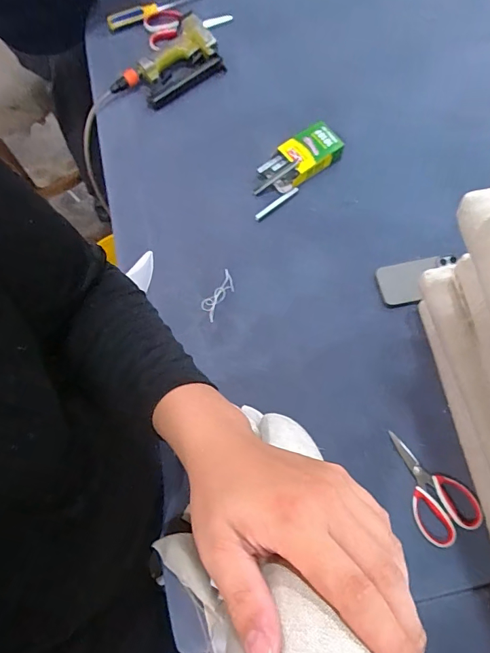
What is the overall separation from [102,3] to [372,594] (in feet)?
4.297

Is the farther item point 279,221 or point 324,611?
point 279,221

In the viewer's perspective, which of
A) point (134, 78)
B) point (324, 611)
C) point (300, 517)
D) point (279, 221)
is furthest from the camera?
point (134, 78)

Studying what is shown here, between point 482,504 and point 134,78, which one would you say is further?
point 134,78

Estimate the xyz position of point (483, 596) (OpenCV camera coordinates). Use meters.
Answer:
(0.372, 0.421, 0.617)

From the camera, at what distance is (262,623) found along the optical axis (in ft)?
0.611

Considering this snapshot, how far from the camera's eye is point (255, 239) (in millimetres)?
855

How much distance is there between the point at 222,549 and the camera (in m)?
0.221

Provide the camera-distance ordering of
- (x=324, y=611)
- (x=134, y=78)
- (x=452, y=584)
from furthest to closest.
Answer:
(x=134, y=78) → (x=452, y=584) → (x=324, y=611)

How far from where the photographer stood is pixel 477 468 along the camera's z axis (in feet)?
2.091

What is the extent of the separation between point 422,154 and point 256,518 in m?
0.944

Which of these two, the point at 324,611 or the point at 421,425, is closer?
the point at 324,611

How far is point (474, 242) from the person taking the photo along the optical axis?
0.512 meters

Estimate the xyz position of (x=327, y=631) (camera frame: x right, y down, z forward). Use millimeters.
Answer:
(38, 139, 181)

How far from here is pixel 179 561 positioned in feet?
1.957

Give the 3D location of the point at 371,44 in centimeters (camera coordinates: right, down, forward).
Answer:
(34.7, -76.2, 122.1)

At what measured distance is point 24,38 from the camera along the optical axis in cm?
99.6

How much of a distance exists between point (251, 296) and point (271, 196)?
0.717 feet

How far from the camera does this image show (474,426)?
2.107 feet

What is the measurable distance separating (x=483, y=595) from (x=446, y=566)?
6.6 centimetres

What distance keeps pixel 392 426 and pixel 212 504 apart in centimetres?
54.5

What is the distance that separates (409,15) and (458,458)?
1.021 m

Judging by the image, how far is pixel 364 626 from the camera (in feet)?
0.582
